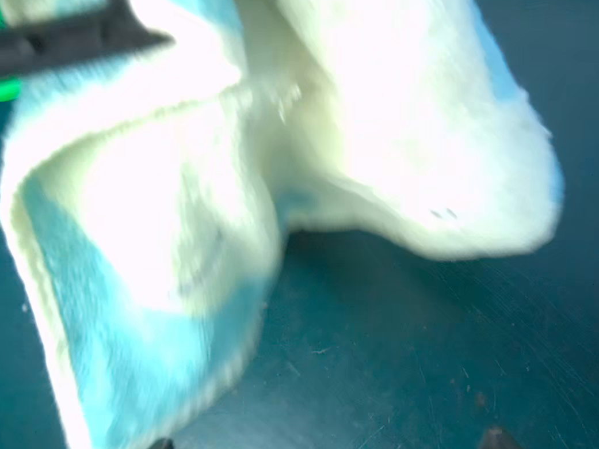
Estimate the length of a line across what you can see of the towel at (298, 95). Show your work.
Real size ≈ 15.6 cm
Opposite edges: (9, 248), (473, 3)
Apparent size = √((473 − 9)² + (248 − 3)²) = 525 px
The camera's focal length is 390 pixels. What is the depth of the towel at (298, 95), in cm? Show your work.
Distance = focal length × real size ÷ apparent size = 390 × 15.6 ÷ 525 = 11.6 cm
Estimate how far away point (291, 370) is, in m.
0.285
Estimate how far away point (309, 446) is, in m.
0.266
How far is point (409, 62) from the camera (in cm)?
11.6
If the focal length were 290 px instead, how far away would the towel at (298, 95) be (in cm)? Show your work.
Distance = focal length × real size ÷ apparent size = 290 × 15.6 ÷ 525 = 8.6 cm
